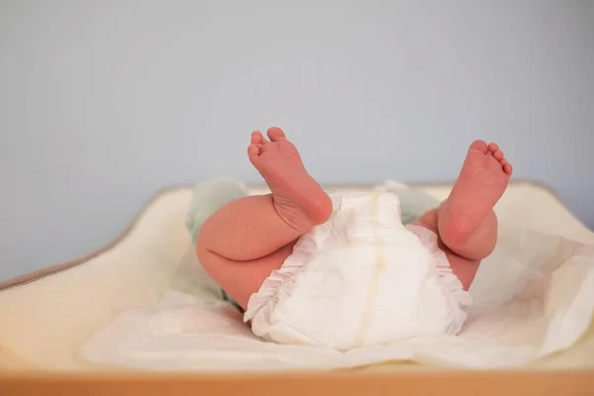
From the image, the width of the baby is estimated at twenty-two centimetres.
